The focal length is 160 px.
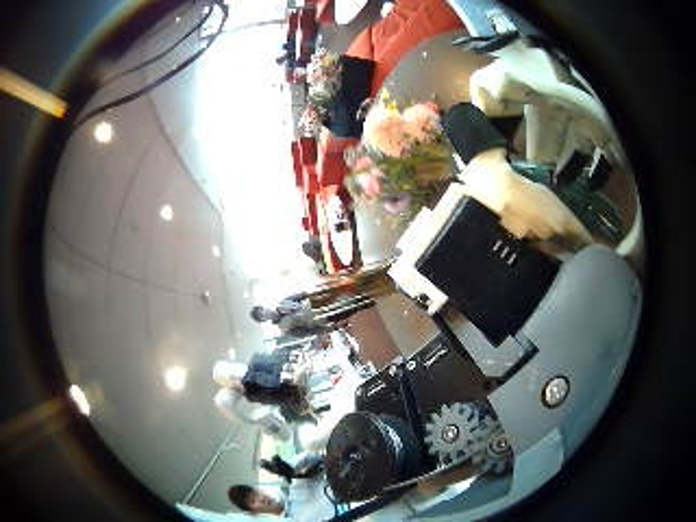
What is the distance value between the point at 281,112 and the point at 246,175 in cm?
212.0

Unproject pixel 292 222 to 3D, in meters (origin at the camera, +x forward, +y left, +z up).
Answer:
(5.058, 1.617, 1.090)

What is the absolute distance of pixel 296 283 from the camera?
5372mm

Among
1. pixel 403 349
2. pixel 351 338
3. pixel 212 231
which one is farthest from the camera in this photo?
pixel 351 338

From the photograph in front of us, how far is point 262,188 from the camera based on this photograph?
4.34 metres

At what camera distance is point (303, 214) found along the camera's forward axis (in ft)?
17.15

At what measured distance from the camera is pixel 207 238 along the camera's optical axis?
2901mm

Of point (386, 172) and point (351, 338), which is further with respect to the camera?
point (351, 338)

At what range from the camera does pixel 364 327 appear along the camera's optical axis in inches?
137.35

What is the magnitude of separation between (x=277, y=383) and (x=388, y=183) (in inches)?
20.69

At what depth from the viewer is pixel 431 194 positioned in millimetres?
305

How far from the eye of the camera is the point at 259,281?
15.776ft

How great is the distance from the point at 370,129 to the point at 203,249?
3780 mm

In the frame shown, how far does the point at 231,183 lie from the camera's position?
3824mm

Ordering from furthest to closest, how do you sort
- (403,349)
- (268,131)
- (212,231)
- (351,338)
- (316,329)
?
1. (351,338)
2. (268,131)
3. (212,231)
4. (316,329)
5. (403,349)

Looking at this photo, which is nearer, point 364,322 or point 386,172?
point 386,172

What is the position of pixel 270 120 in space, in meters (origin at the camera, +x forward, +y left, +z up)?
(3.591, 2.078, 3.918)

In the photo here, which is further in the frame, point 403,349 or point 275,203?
point 275,203

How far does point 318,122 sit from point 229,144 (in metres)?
4.51

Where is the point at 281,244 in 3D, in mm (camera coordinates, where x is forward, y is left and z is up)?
(5031, 1958, 393)

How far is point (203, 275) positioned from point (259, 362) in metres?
3.25

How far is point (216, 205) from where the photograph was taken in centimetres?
351.1

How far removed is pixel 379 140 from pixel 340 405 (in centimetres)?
77.1
